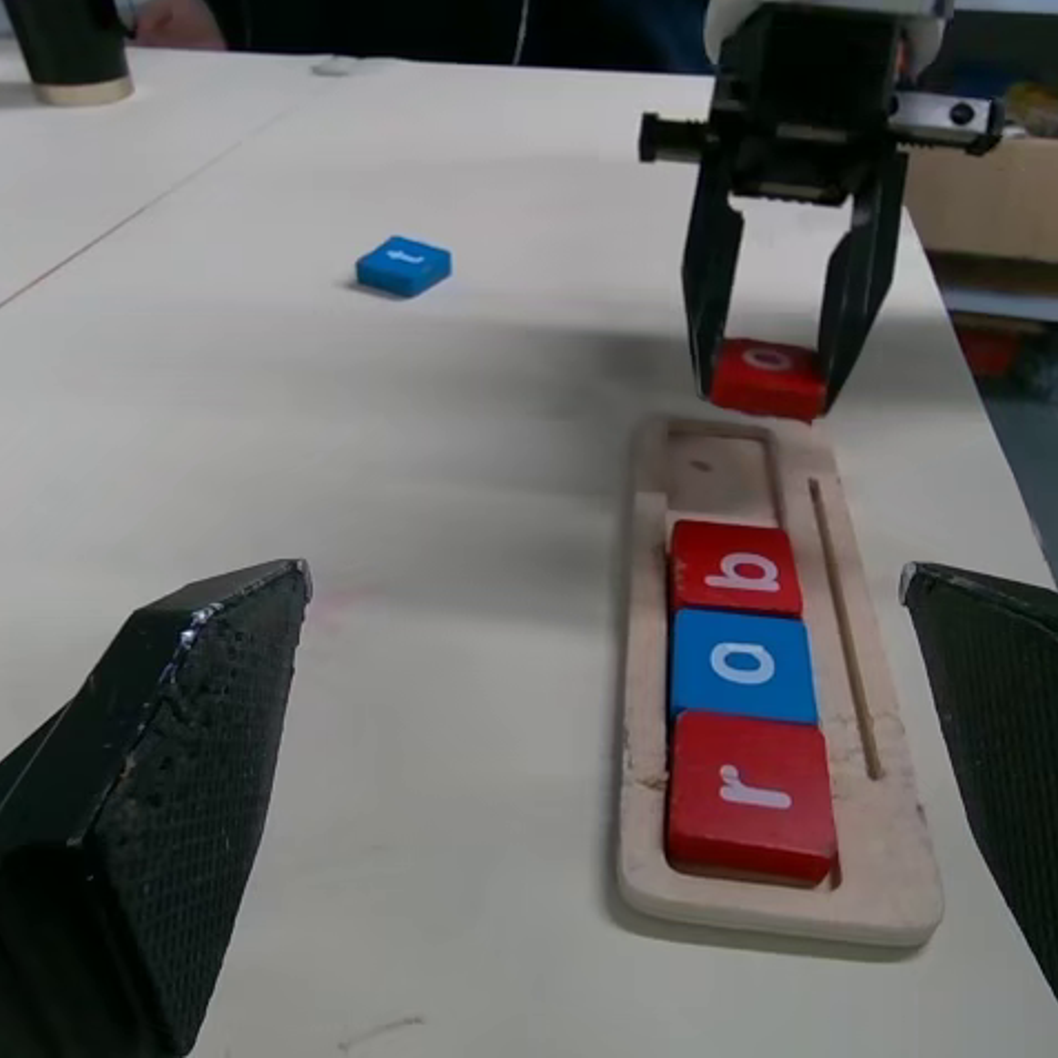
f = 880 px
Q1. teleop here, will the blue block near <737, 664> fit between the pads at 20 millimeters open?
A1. no

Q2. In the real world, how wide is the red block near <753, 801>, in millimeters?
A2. 31 millimeters

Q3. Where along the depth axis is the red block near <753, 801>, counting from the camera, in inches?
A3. Approximately 6.7 inches.

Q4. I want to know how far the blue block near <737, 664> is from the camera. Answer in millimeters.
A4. Estimated at 199 millimeters.

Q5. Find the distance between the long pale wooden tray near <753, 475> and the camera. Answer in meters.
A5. I'd estimate 0.269 meters.

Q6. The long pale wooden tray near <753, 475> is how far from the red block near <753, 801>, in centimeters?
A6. Close to 12.4 centimeters.

